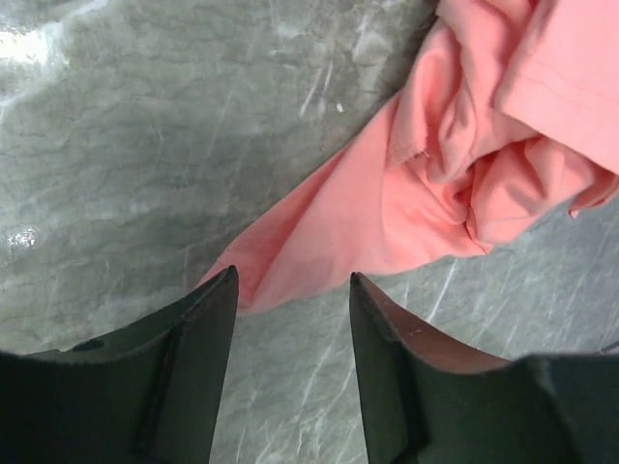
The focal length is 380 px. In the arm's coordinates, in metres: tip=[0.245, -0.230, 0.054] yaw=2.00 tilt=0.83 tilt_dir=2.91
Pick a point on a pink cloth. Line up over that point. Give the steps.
Pink cloth: at (499, 130)
Where the gripper would land: (253, 255)
Error right in the image ≈ 0.089 m
Error up in the image ≈ 0.058 m
Image right, in the arm's axes = (cos(yaw), sin(yaw)) = (cos(2.00), sin(2.00)) = (-0.416, 0.909)
Image up, in the arm's axes = (-sin(yaw), cos(yaw)) = (-0.909, -0.416)
Move = error right * image right + error up * image up = 0.089 * (-0.416, 0.909) + 0.058 * (-0.909, -0.416) = (-0.090, 0.057) m
New position = tip + move = (0.245, -0.230) + (-0.090, 0.057) = (0.155, -0.173) m
Distance to move = sqrt((-0.090)^2 + 0.057^2) = 0.107 m
Lined up already (within 0.02 m)? 0.107 >= 0.02, so no
